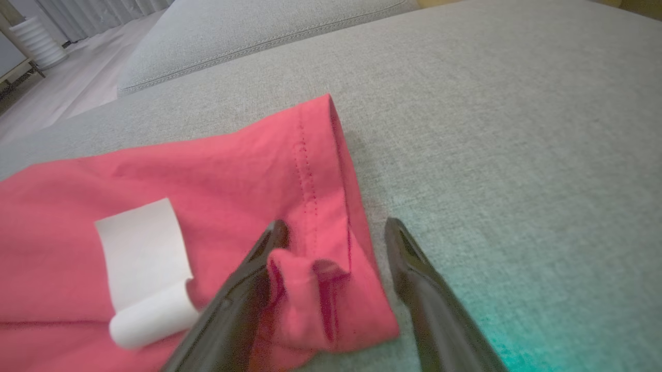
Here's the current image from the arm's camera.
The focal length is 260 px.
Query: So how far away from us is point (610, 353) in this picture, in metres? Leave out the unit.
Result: 0.064
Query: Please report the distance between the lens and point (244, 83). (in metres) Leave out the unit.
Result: 0.190
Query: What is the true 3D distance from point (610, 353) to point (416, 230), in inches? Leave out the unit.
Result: 2.4
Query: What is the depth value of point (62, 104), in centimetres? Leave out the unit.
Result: 143.9
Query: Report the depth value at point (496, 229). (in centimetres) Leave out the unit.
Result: 8.8
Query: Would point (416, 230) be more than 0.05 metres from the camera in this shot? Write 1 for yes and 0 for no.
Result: 1
